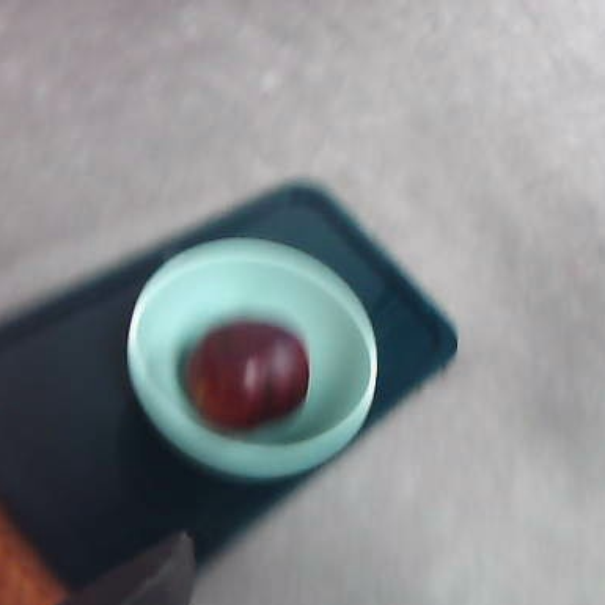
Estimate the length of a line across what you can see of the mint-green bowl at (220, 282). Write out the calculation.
Actual size: about 12.5 cm
Edge pixels: (128, 359), (376, 359)
Size in pixels = 376 - 128 = 248 px
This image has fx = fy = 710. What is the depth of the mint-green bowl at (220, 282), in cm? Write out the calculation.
Depth = focal length * actual size / size in pixels = 710 * 12.5 / 248 = 35.8 cm
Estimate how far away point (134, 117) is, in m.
0.473
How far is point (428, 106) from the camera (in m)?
0.587
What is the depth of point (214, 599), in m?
0.348
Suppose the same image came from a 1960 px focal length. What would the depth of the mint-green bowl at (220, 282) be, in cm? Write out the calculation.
Depth = focal length * actual size / size in pixels = 1960 * 12.5 / 248 = 98.8 cm
